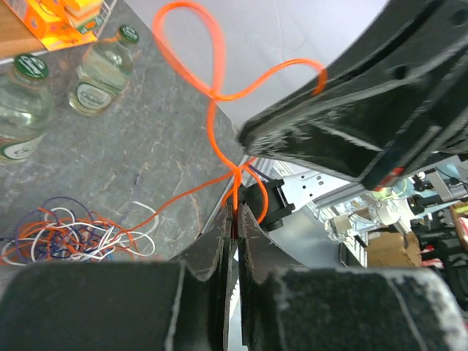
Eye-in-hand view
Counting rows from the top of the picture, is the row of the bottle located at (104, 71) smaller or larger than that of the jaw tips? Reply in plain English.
The row number is smaller for the bottle located at (104, 71).

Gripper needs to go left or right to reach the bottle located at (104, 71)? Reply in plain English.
Relative to my fingers, the bottle located at (104, 71) is on my left.

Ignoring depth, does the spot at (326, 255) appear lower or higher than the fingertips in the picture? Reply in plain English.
The spot at (326, 255) is lower in the picture.

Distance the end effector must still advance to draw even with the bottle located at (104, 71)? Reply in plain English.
Along the tool axis, the bottle located at (104, 71) sits beyond the tool tip by 11.2 inches.

